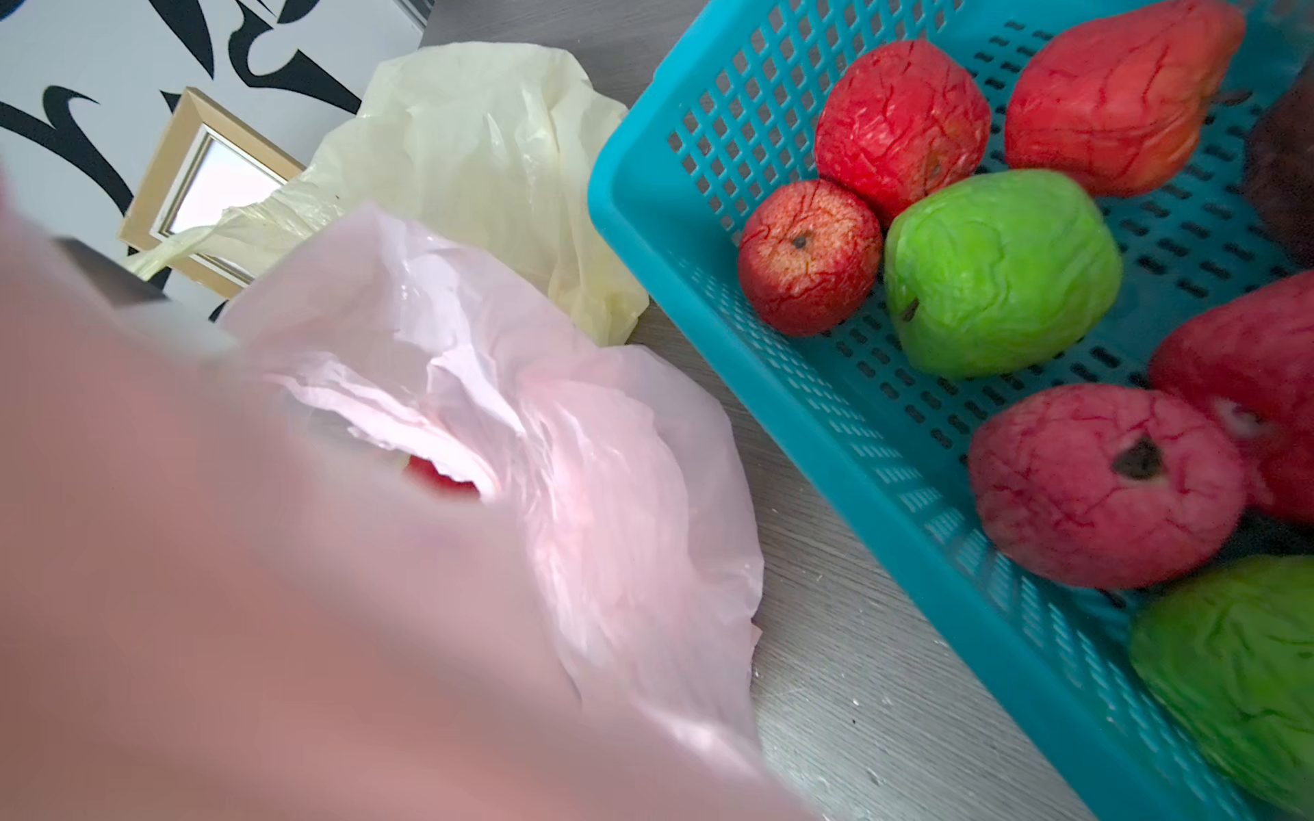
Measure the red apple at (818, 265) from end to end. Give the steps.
Actual size ≈ 6.4 cm
Edge pixels: (760, 207), (860, 307)
Size in the image = √((860 - 760)² + (307 - 207)²) = 141 px
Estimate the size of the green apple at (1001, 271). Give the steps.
Actual size ≈ 6.5 cm
Edge pixels: (969, 179), (1033, 363)
Size in the image = √((1033 - 969)² + (363 - 179)²) = 195 px
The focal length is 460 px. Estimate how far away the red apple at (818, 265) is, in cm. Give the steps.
Depth = focal length · actual size / size in the image = 460 · 6.4 / 141 = 20.9 cm
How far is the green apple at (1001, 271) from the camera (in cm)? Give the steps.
Depth = focal length · actual size / size in the image = 460 · 6.5 / 195 = 15.3 cm
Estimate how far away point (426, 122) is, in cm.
29.9
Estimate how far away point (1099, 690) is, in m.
0.122
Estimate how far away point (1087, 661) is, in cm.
13.8
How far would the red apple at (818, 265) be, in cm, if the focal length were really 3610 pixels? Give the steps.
Depth = focal length · actual size / size in the image = 3610 · 6.4 / 141 = 163.9 cm
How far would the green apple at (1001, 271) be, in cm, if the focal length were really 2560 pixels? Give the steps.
Depth = focal length · actual size / size in the image = 2560 · 6.5 / 195 = 85.3 cm
